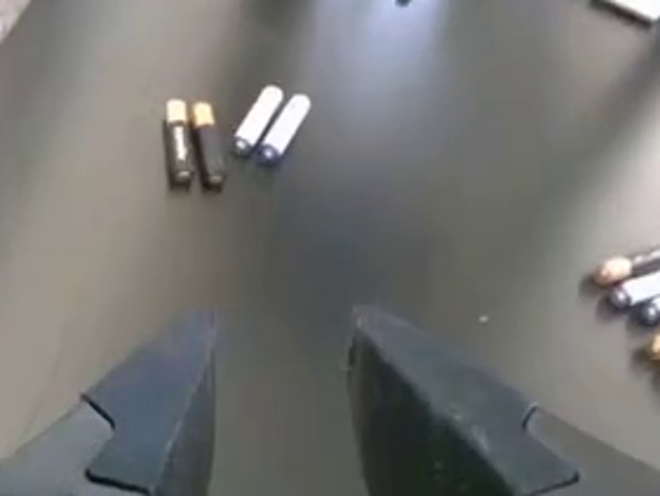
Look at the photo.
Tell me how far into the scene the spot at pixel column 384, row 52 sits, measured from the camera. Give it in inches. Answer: 17.0 in
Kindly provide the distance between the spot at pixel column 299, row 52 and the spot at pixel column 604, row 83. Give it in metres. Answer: 0.193 m
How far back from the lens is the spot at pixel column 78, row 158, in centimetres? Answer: 31.8 cm
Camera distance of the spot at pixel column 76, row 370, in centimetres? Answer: 26.3 cm
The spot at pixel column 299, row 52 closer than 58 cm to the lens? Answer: yes
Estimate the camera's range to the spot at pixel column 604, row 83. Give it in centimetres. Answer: 48.1 cm
